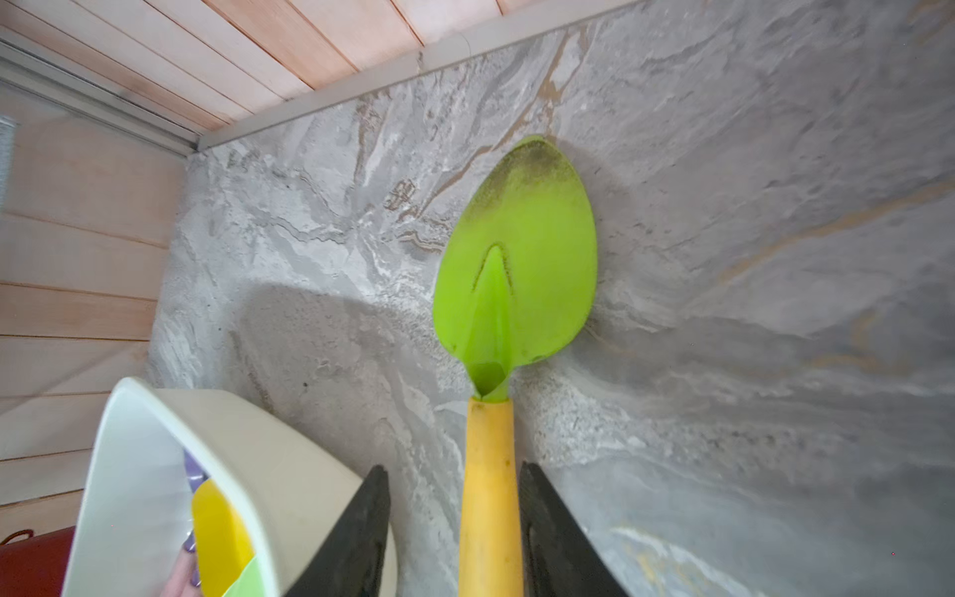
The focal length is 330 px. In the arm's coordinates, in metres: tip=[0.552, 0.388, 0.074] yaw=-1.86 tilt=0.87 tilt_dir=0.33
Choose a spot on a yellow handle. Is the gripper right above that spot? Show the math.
Yellow handle: at (489, 558)
Where the gripper would land: (492, 469)
Offset right in the image ~ -0.003 m
Offset up in the image ~ -0.026 m
Image right, in the arm's axes = (cos(yaw), sin(yaw)) = (cos(-1.86), sin(-1.86)) = (-0.285, -0.958)
Image up, in the arm's axes = (-sin(yaw), cos(yaw)) = (0.958, -0.285)
Move = offset right * image right + offset up * image up = -0.003 * (-0.285, -0.958) + (-0.026) * (0.958, -0.285) = (-0.024, 0.010) m
New position = tip + move = (0.552, 0.388) + (-0.024, 0.010) = (0.528, 0.398) m
Length of the move = sqrt((-0.024)**2 + 0.010**2) = 0.026 m
Lined up (within 0.02 m)? 0.026 >= 0.02, so no
